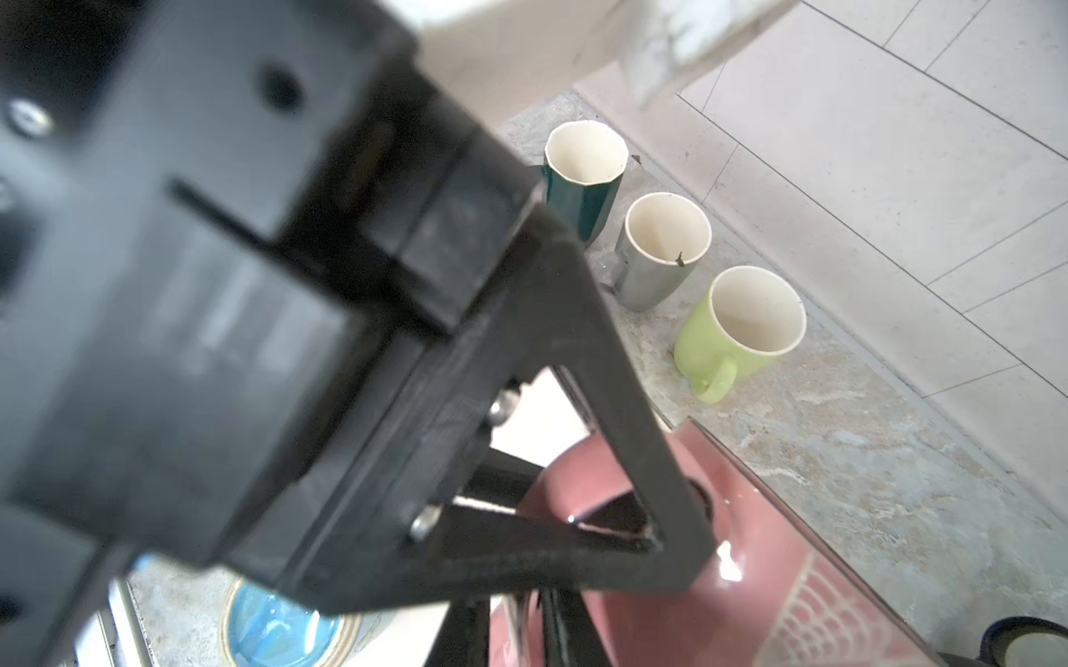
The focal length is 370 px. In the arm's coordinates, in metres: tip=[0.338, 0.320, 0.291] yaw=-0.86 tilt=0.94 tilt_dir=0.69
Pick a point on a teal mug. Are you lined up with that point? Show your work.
Teal mug: pixel (583, 185)
Where the gripper would land, going straight down: (510, 574)
Offset right in the picture ≈ 0.075 m
Offset up in the picture ≈ 0.308 m
Picture right, in the arm's axes = (cos(yaw), sin(yaw)) = (cos(-0.86), sin(-0.86)) = (0.652, -0.758)
Picture up, in the arm's axes = (-sin(yaw), cos(yaw)) = (0.758, 0.652)
Move = offset right × picture right + offset up × picture up = 0.075 × (0.652, -0.758) + 0.308 × (0.758, 0.652) = (0.282, 0.144) m
Goal = tip + move = (0.338, 0.320) + (0.282, 0.144) = (0.620, 0.464) m
Length of the move = √(0.282² + 0.144²) = 0.317 m
Lined up (within 0.02 m)? 0.317 ≥ 0.02, so no
